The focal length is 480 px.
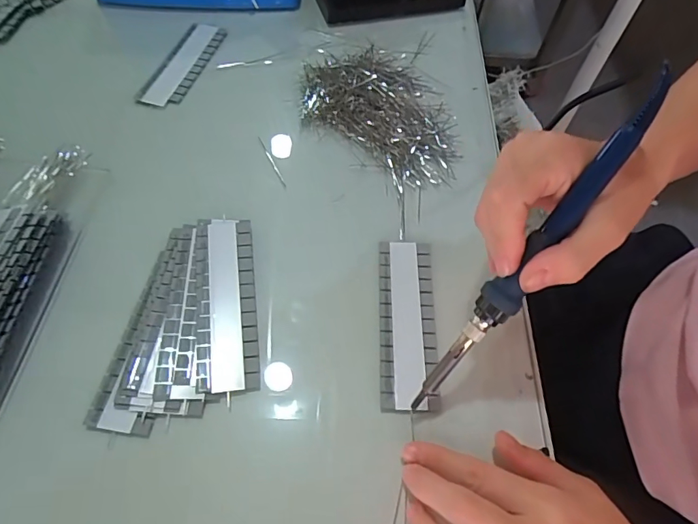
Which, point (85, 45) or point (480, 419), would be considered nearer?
point (480, 419)

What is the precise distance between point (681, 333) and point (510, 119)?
0.719 m

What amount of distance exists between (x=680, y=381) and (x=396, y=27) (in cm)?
42.6

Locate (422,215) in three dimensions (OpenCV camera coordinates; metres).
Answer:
(0.059, -0.038, 0.384)

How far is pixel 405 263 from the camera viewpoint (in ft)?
1.168

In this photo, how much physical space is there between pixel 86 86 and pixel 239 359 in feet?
1.028

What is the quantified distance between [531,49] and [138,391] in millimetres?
2054

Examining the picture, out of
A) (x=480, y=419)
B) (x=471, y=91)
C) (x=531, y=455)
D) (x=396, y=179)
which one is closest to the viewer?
(x=531, y=455)

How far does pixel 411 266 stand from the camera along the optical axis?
1.165 feet

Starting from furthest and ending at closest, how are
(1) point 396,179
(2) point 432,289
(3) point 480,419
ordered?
(1) point 396,179
(2) point 432,289
(3) point 480,419

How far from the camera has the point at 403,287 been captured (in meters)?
0.344

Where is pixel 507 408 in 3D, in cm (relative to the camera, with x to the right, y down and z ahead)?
(10.2, 9.4, 30.7)

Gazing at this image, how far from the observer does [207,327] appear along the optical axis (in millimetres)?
317

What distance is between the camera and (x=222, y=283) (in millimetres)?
334

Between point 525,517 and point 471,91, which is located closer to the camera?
point 525,517

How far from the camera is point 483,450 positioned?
11.41 inches

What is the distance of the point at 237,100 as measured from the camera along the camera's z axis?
440 mm

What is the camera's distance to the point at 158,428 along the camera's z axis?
11.37 inches

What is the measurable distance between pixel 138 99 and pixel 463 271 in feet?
1.067

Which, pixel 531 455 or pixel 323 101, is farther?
pixel 323 101

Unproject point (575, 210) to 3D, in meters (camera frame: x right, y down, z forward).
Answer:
(0.118, -0.027, 0.248)

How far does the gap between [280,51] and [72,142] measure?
8.42 inches

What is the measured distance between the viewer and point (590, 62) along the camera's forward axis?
1070 millimetres
